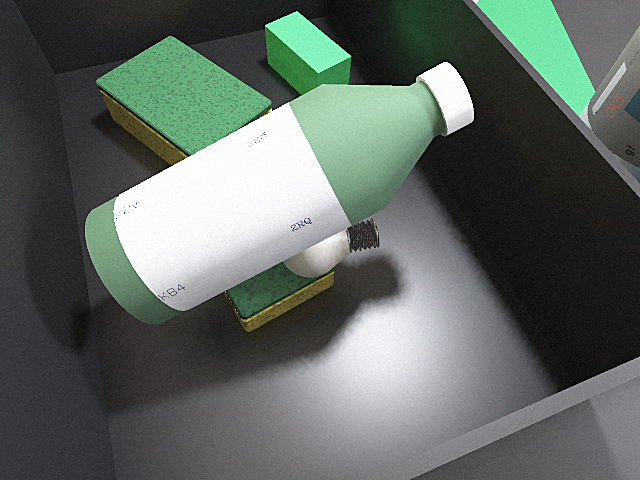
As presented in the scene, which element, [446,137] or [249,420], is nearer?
[249,420]

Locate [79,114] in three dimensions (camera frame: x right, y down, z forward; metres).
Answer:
(-0.188, -0.098, 0.368)

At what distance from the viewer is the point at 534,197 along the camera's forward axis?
0.833 ft

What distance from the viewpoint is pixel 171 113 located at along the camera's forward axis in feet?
1.05

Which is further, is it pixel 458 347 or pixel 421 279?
pixel 421 279

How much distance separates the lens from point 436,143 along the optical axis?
1.100 ft

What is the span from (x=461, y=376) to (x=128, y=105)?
0.28 m

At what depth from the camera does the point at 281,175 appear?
0.629ft

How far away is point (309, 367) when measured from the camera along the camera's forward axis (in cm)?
27.1

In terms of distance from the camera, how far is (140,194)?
0.676 feet

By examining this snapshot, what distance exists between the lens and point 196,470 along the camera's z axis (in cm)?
24.2

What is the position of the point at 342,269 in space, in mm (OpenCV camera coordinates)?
(15, 19, 304)

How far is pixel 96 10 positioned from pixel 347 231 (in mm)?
275

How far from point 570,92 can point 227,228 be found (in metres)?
0.34

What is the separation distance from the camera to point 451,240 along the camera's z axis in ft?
1.04

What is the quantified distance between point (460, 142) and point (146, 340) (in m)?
0.23

